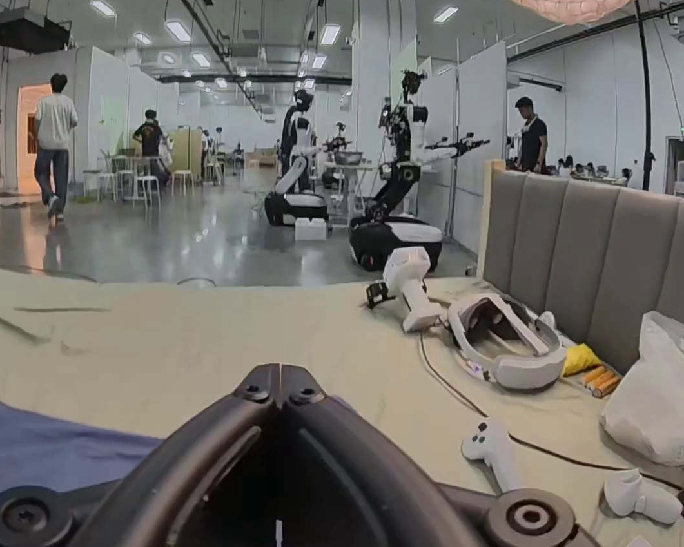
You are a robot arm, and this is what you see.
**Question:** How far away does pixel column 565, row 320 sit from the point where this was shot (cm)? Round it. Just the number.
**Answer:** 78

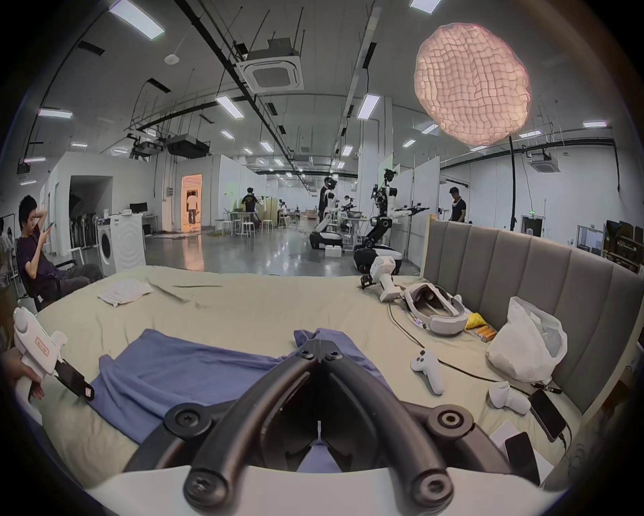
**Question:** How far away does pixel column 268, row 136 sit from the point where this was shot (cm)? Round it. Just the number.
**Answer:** 636

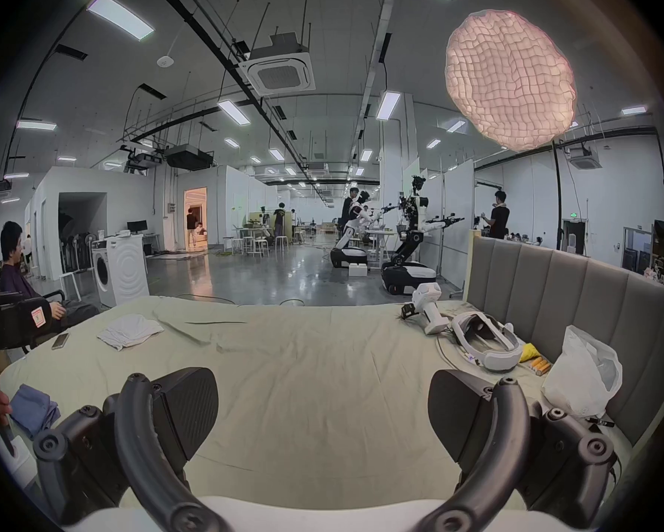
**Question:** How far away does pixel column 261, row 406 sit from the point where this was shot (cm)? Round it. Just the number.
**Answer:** 38

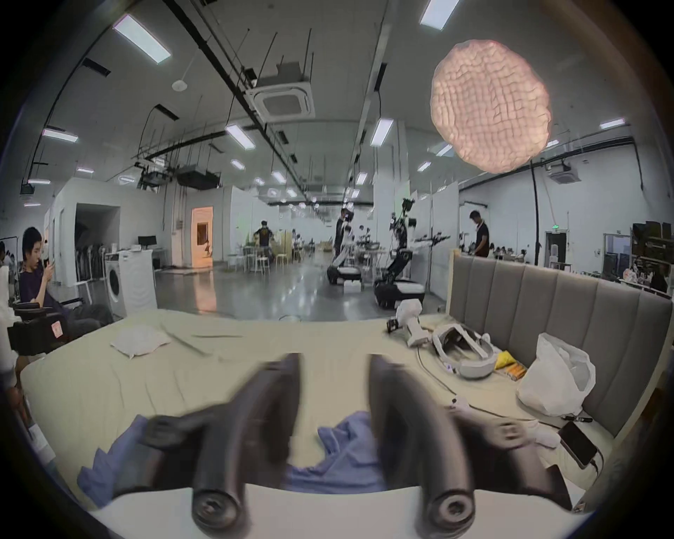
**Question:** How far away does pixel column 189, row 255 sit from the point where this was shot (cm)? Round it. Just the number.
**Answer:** 619

